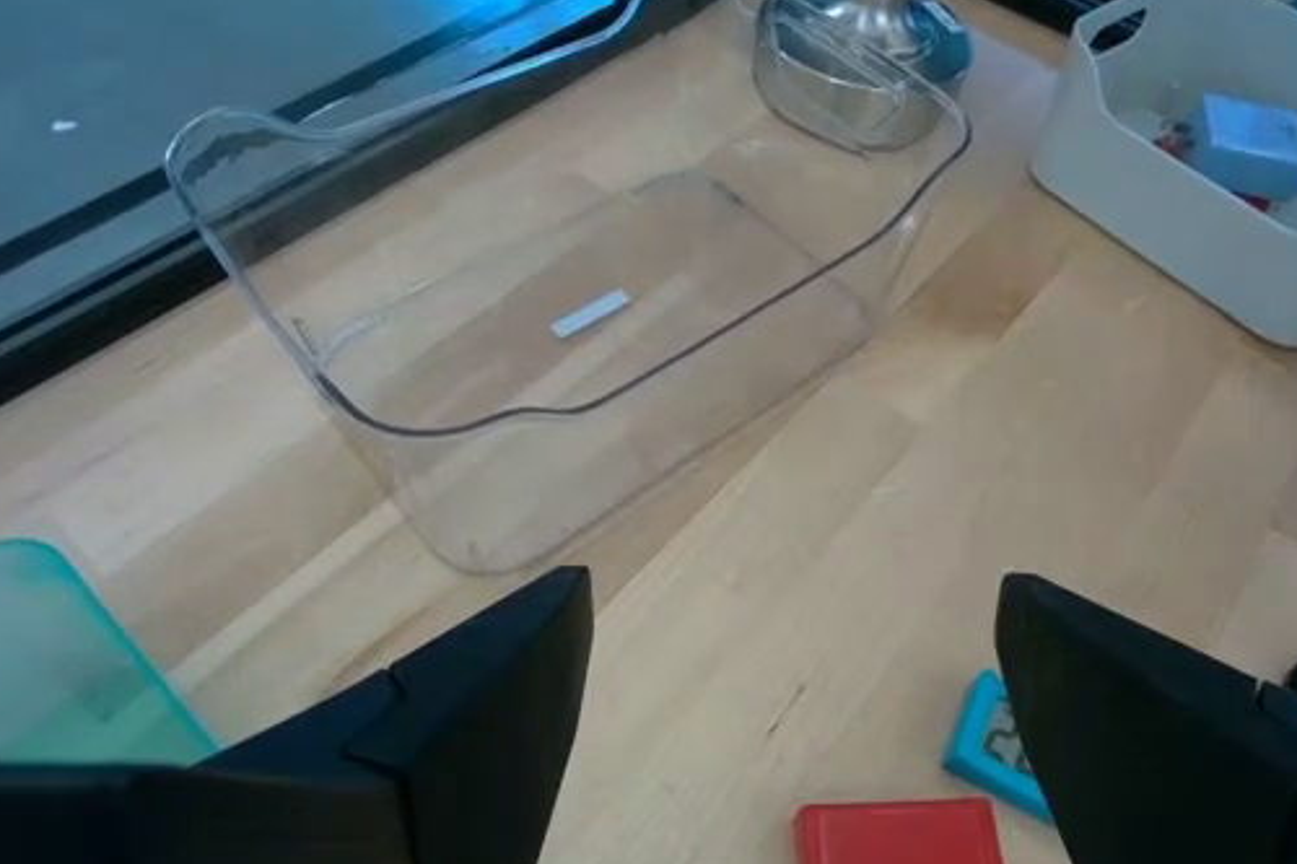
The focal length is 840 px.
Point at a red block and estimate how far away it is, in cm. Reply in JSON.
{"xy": [898, 857], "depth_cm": 25.5}
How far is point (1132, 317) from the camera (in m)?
0.423
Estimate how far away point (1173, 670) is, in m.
0.076
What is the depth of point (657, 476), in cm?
34.4
